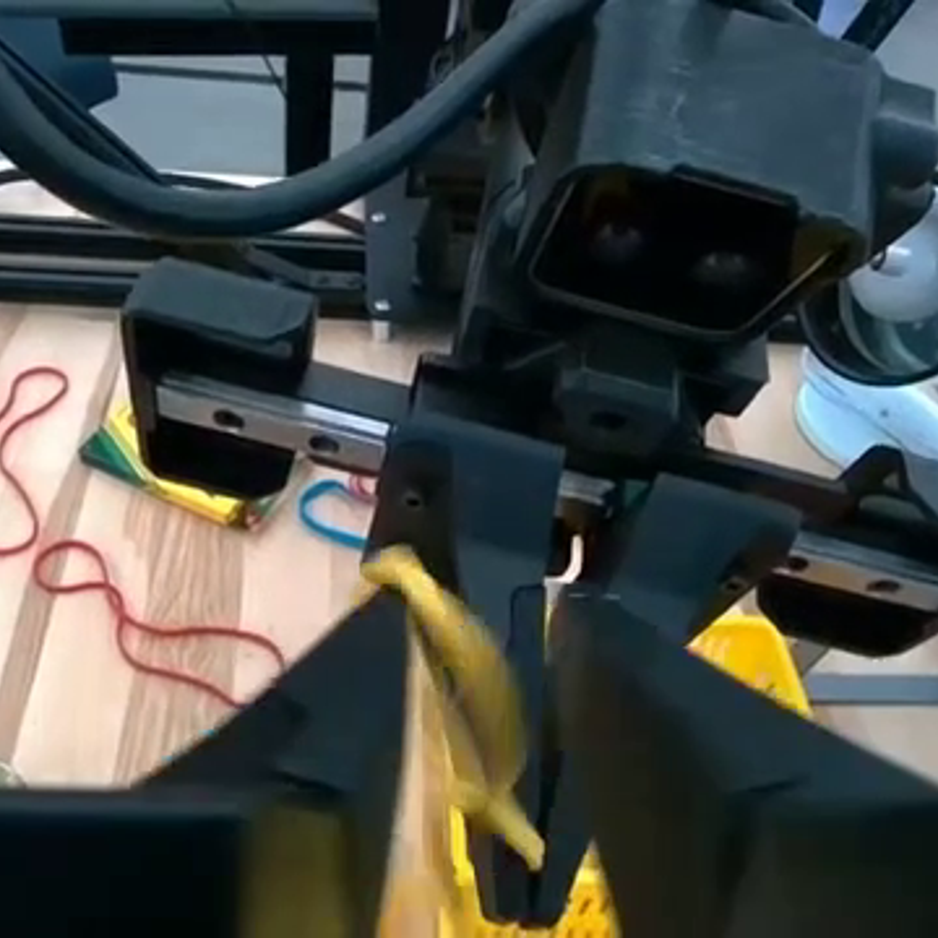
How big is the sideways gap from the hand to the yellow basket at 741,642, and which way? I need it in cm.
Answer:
14.1 centimeters right
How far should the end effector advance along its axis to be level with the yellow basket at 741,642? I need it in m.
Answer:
0.233 meters
